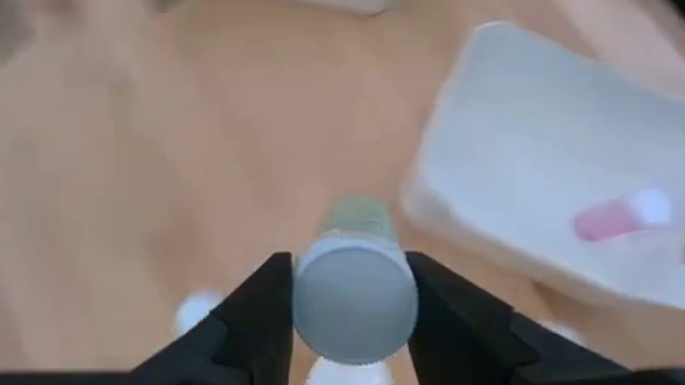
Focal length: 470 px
Based on this photo, what's the distance between the pale green medicine bottle at (352,288) and the pink-bottle tray at (569,173)?
34.7 centimetres.

In this picture, how far from the camera is the pale green medicine bottle at (352,288)?
9.7 centimetres.

Note to self: check how much farther the pink-bottle tray at (569,173) is from the camera than the surface at (672,301).
10.0 centimetres.

Say how far the surface at (588,75) is from the surface at (175,120).
30.3 centimetres.

camera distance: the surface at (12,251) less than the surface at (159,52)? Return a boolean.
True

In this picture, how far from the camera is the surface at (175,120)?
35.7 centimetres.

Give me the range from the camera to the surface at (125,35).
37.6 centimetres.

